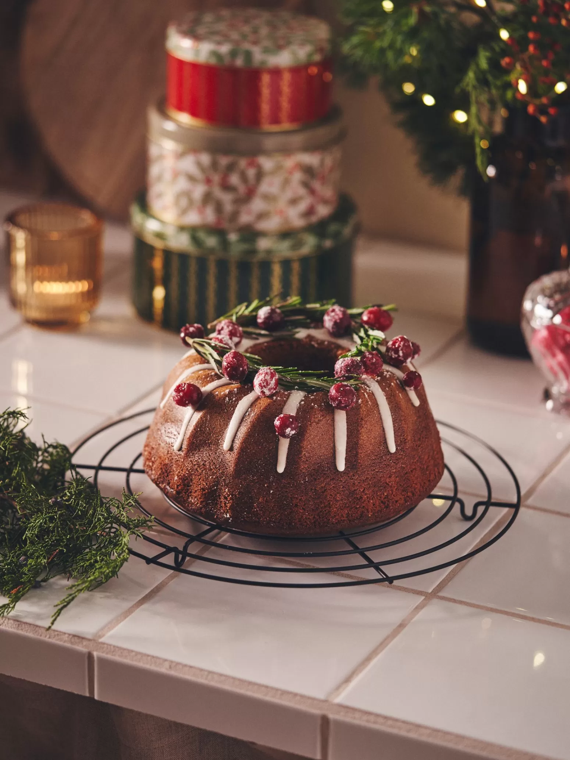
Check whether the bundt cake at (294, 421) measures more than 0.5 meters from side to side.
No

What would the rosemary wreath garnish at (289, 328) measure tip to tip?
0.14 meters

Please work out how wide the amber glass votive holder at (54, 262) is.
0.09 meters

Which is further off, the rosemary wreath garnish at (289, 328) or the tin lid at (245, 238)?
The tin lid

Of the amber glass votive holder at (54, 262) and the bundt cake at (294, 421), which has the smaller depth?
The bundt cake

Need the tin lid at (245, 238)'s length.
0.20 meters

